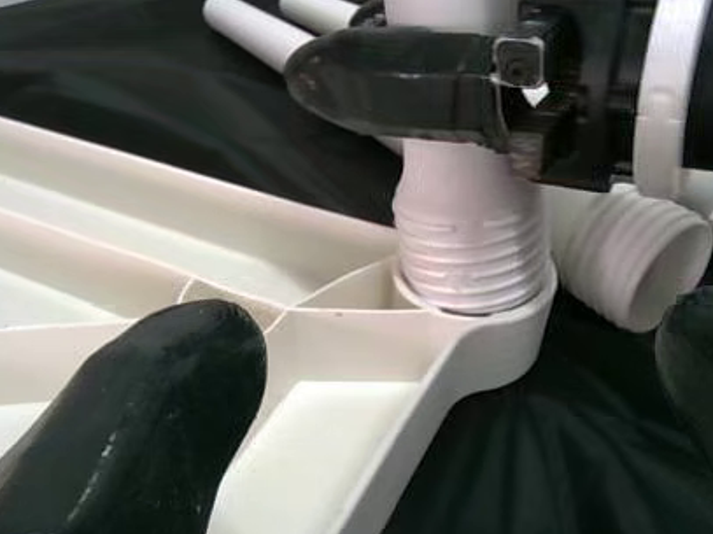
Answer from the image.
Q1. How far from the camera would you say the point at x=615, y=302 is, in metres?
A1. 0.262 meters

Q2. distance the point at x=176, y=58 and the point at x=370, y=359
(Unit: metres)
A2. 0.320 meters

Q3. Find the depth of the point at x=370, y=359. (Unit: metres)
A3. 0.227 meters

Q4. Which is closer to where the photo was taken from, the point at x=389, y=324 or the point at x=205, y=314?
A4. The point at x=205, y=314

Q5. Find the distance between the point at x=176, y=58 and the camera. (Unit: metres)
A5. 0.471 meters

